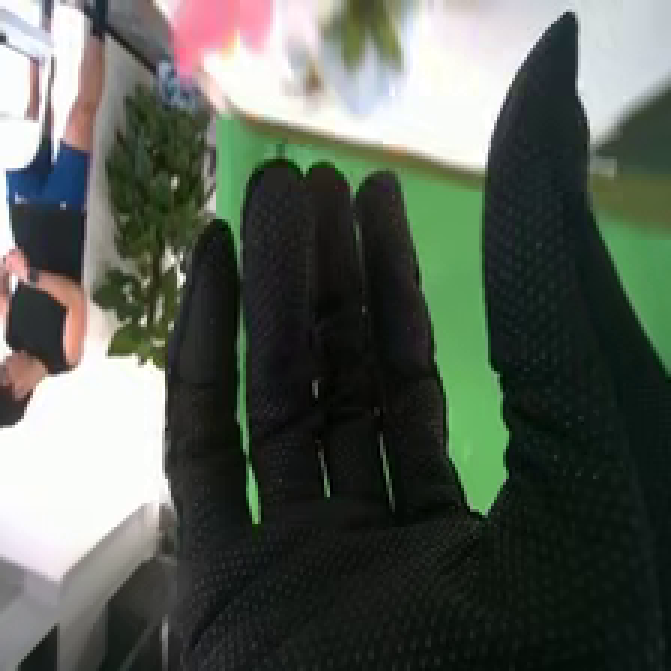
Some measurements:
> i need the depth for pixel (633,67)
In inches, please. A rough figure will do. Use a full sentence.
The camera is separated from pixel (633,67) by 7 in.
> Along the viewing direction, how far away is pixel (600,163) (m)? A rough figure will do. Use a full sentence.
The range from the camera to pixel (600,163) is 0.27 m.
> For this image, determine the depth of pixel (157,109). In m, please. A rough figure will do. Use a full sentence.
Measured from the camera, pixel (157,109) is 2.54 m away.
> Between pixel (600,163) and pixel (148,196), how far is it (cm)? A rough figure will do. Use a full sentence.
Between pixel (148,196) and pixel (600,163), the distance is 295 cm.
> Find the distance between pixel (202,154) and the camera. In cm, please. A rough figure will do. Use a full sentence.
The distance from the camera to pixel (202,154) is 276 cm.
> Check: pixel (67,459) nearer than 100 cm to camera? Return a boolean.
False
